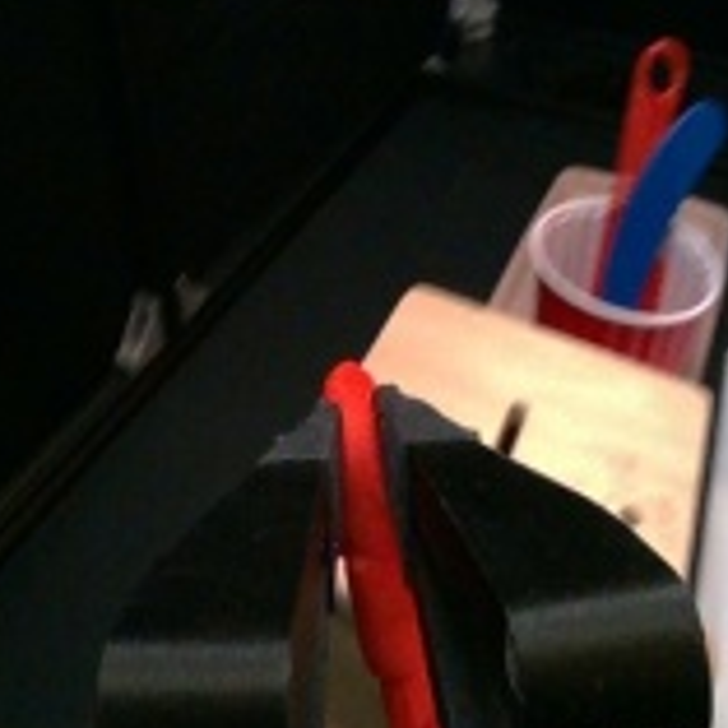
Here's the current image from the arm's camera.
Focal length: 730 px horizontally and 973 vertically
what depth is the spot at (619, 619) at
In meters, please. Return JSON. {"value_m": 0.075}
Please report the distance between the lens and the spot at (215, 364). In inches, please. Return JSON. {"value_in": 25.1}
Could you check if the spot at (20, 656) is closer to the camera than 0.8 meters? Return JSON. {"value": true}
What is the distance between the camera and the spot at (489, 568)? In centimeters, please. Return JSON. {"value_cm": 8.3}
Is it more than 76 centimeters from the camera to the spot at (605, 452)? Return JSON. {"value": false}
